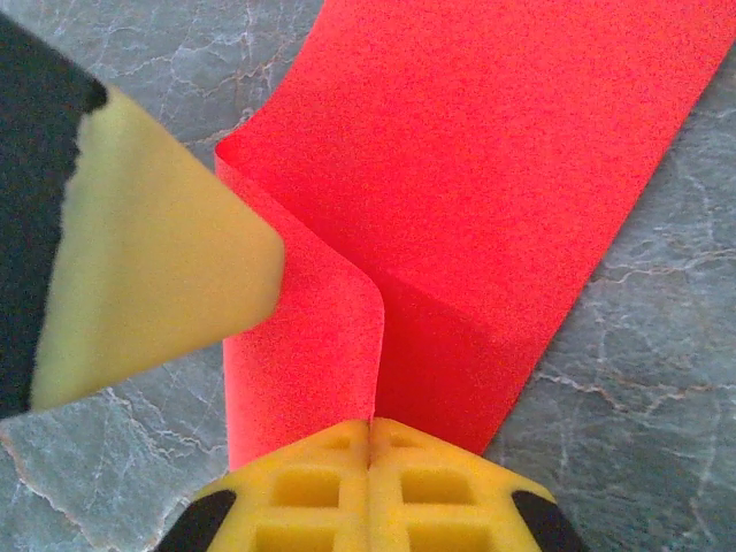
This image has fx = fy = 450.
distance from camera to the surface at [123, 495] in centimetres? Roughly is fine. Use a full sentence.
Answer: Along the camera's viewing axis, the surface at [123, 495] is 12 centimetres out.
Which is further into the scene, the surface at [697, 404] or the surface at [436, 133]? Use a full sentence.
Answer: Out of the surface at [697, 404] and the surface at [436, 133], the one further from the camera is the surface at [436, 133].
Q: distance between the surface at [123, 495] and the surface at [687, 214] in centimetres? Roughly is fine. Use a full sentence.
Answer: The real-world distance between the surface at [123, 495] and the surface at [687, 214] is approximately 15 centimetres.
